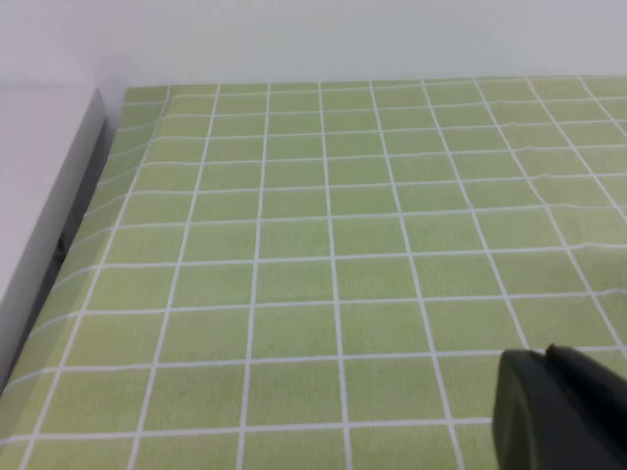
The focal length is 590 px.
Q1. depth from camera for the grey rail near (60, 236)
Measure in mm.
A1. ~487 mm

Q2. Who's farther from the camera here, the surface at (192, 290) or the surface at (92, 113)?
A2. The surface at (92, 113)

Q3. What depth does the camera see the surface at (416, 327) at? Measure in mm.
A3. ~331 mm

Q4. How far away from the viewer does the surface at (202, 210) sit? Measure in mm.
A4. ~429 mm

Q5. From where the camera stands, is the surface at (348, 26) or the surface at (26, 443) closer?
A5. The surface at (26, 443)

